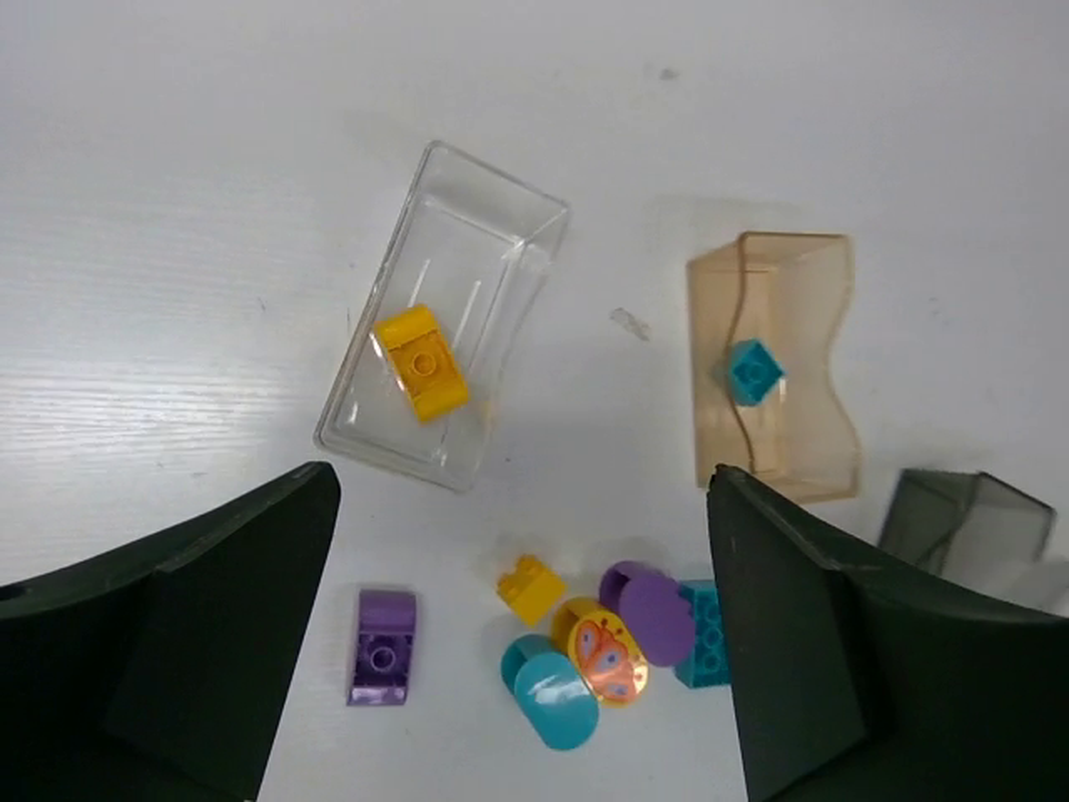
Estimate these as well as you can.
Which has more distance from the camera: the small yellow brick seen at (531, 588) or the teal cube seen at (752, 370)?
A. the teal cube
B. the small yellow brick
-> A
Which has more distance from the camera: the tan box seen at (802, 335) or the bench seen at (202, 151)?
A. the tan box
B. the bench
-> A
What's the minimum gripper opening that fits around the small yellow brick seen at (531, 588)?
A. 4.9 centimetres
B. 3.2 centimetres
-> B
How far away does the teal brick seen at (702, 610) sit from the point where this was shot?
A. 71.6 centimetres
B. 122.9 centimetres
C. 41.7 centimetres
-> C
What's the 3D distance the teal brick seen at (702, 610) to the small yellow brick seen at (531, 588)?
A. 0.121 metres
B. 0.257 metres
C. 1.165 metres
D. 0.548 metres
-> A
